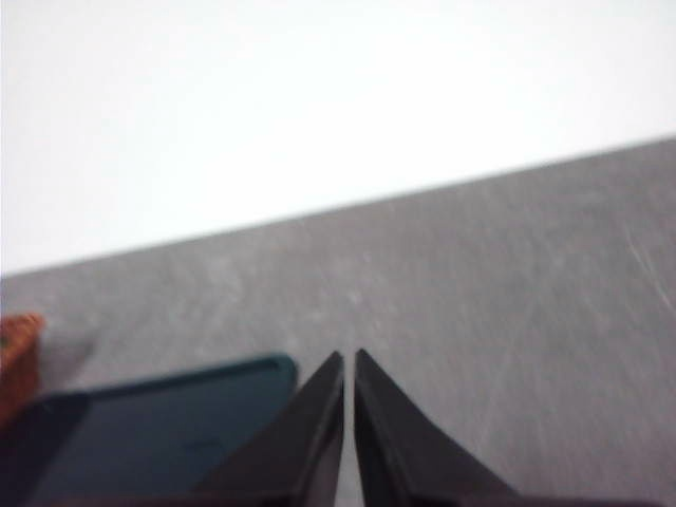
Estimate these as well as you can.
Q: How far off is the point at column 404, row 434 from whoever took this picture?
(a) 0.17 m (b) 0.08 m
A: (b) 0.08 m
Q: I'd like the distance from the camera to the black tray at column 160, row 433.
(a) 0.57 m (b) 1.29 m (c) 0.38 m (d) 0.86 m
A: (c) 0.38 m
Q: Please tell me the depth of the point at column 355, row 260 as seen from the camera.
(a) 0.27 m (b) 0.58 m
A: (b) 0.58 m
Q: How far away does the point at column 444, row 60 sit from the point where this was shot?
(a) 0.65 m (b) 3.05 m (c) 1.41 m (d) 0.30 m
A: (a) 0.65 m
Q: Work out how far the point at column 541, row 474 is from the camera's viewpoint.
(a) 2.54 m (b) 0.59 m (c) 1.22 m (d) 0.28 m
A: (d) 0.28 m
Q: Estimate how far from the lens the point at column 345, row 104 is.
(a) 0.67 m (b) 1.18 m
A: (a) 0.67 m
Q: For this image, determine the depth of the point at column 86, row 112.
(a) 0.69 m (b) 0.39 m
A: (a) 0.69 m
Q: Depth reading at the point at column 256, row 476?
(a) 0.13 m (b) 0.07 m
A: (b) 0.07 m
